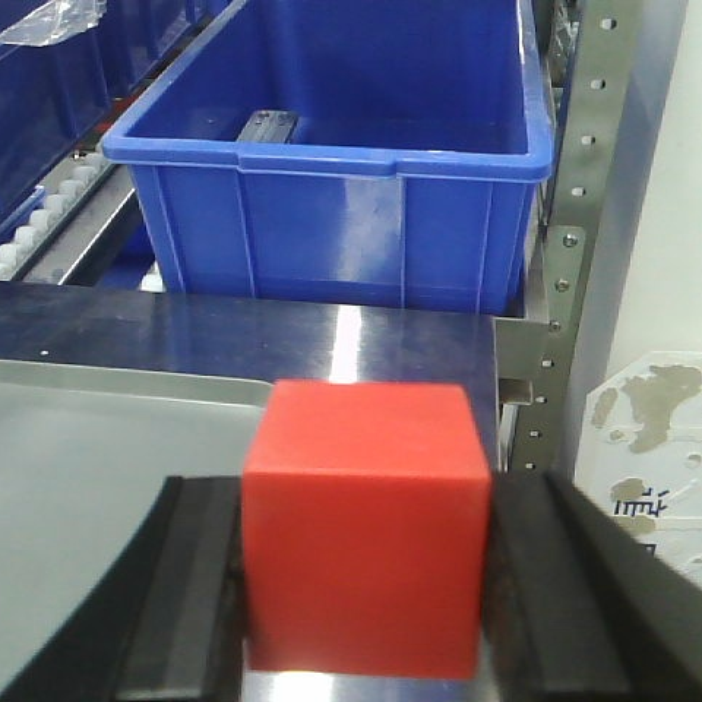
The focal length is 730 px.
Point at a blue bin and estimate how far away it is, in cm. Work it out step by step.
Position in the image: (395, 198)
Endpoints: (108, 156), (550, 156)
Span in pixels = 550 - 108 = 442 px
Real span ≈ 33.1 cm
Distance = focal length * real span / span in pixels = 730 * 33.1 / 442 = 54.7 cm
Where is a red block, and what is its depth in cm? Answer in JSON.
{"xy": [369, 478], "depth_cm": 9.3}
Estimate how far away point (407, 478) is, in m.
0.094
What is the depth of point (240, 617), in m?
0.098
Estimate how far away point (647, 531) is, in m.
0.954
